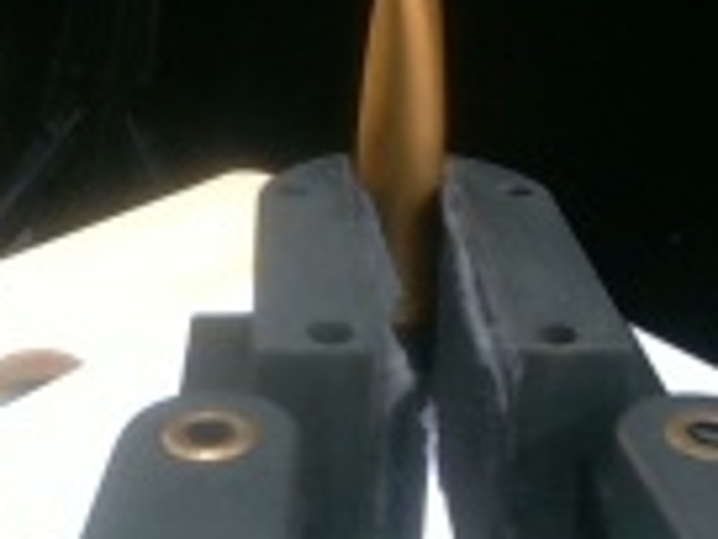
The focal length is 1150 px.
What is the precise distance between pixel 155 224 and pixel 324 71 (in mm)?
909

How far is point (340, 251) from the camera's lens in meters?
0.092

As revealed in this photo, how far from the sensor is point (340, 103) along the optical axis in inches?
58.93

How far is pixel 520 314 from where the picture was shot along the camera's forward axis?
0.082 metres

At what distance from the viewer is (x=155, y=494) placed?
2.57 inches

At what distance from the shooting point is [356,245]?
0.093m

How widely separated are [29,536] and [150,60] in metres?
1.235

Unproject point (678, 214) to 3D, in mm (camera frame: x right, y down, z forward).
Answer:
(347, -62, 1276)

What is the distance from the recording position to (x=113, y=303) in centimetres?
54.5

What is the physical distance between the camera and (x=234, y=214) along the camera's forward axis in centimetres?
64.7

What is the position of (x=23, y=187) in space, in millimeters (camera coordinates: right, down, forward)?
(-460, -112, 1538)

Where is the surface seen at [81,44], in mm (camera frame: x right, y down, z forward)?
(-376, -303, 1509)

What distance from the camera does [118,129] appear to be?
1561 mm

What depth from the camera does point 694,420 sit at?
0.075m

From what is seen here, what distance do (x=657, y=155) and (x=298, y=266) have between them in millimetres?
1229
